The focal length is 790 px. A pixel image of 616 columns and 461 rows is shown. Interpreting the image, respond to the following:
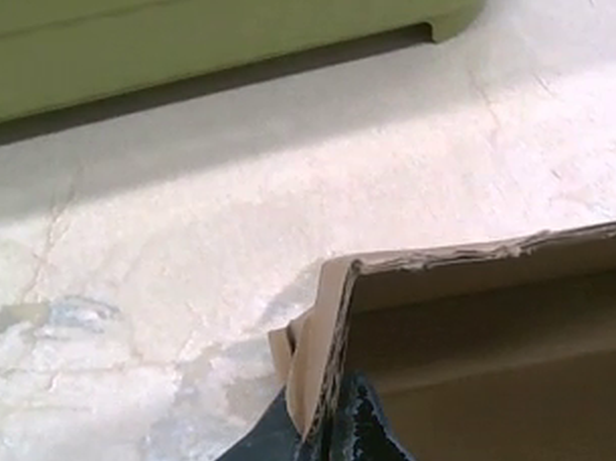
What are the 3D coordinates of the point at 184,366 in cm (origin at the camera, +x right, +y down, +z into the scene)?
(-3.9, 4.4, 25.4)

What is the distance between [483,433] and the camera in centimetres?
23.0

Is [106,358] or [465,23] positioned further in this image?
[465,23]

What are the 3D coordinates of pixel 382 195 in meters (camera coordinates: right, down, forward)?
(0.028, -0.013, 0.294)

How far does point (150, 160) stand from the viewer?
302 millimetres

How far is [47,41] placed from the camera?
10.33 inches

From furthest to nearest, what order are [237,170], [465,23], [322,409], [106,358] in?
[465,23] > [237,170] > [106,358] > [322,409]

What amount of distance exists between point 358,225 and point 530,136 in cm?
8.3

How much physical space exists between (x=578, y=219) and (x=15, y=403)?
204mm

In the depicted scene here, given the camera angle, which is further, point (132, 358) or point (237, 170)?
point (237, 170)

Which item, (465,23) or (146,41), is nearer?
(146,41)

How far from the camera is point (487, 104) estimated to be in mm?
321

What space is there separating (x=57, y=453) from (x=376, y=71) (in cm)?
19.1

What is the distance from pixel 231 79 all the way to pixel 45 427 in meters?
0.154

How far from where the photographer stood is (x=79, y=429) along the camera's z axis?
24.3 centimetres

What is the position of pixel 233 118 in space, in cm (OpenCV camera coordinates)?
(-2.9, -4.4, 31.4)

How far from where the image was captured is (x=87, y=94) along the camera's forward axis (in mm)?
289

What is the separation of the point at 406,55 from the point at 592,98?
81mm

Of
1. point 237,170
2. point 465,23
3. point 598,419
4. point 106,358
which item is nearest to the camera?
point 598,419

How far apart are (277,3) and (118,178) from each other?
0.086m

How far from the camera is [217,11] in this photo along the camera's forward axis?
0.275 metres

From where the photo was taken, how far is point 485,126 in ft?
1.030

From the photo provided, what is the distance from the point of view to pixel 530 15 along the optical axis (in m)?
0.353
